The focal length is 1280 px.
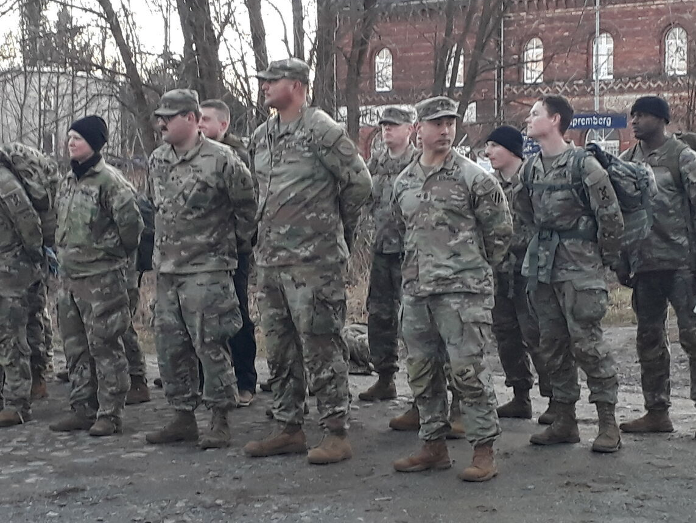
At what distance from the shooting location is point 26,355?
926 cm

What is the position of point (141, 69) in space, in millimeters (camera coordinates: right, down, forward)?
(-2805, -2602, 17450)

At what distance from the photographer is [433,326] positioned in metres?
7.44

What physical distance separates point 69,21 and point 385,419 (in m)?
9.61

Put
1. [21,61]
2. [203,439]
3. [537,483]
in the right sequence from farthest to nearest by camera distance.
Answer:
[21,61] → [203,439] → [537,483]

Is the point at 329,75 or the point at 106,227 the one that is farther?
the point at 329,75

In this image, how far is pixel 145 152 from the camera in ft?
59.2

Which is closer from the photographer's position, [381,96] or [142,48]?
[142,48]

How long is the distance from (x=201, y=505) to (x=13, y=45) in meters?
21.2

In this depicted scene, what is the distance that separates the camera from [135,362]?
1047cm

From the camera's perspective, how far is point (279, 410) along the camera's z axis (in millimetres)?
8080

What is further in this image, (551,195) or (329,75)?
(329,75)

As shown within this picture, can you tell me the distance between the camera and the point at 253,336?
10.4 meters

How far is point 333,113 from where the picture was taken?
16.2 metres

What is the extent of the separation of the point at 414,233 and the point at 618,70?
44.2 metres

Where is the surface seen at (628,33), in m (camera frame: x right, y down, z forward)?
(10.97, -8.89, 50.14)

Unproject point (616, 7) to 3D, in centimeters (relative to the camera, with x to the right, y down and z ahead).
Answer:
(1050, -991, 5018)

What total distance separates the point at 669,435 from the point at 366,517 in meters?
2.89

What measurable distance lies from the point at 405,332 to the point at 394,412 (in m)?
2.23

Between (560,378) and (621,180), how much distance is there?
1.32 metres

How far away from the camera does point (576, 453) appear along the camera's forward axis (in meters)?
7.89

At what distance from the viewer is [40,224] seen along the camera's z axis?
9.31 metres

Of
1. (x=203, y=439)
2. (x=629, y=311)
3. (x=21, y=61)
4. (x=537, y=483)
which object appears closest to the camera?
(x=537, y=483)
